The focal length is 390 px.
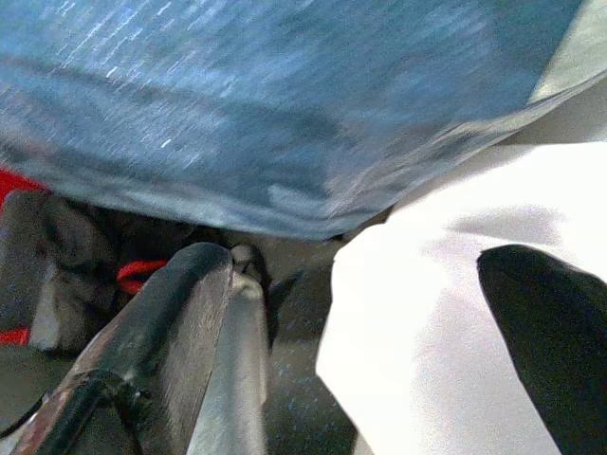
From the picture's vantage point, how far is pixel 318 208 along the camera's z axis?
246 mm

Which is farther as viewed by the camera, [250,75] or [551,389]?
[250,75]

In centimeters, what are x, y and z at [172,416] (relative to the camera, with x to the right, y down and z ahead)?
(-2.2, 3.2, 6.4)

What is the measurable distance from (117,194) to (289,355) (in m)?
0.432

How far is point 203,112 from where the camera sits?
14.4 centimetres

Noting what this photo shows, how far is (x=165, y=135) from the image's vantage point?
0.562 feet

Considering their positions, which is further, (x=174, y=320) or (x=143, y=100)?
(x=143, y=100)

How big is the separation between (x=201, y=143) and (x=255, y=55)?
0.072 meters

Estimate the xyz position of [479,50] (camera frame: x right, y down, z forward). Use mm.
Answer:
(48, -47, 104)

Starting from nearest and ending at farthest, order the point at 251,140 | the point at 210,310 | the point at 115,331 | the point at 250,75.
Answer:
the point at 115,331 → the point at 210,310 → the point at 250,75 → the point at 251,140

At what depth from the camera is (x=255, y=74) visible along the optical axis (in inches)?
4.58

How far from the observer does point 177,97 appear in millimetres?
136

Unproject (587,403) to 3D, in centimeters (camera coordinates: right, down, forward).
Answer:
(4.8, 3.1, 6.5)

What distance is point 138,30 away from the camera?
0.359ft

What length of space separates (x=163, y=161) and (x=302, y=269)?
1.751 ft

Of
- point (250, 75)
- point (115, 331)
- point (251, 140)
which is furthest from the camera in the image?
point (251, 140)

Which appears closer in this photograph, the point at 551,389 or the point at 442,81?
the point at 551,389

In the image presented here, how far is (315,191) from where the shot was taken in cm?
21.0

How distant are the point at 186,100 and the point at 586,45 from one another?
4.93 inches

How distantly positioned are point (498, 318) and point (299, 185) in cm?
12.8

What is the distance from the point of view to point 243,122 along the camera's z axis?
0.144 meters

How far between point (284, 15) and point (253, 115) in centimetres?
4.5

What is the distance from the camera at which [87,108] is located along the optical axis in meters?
0.161
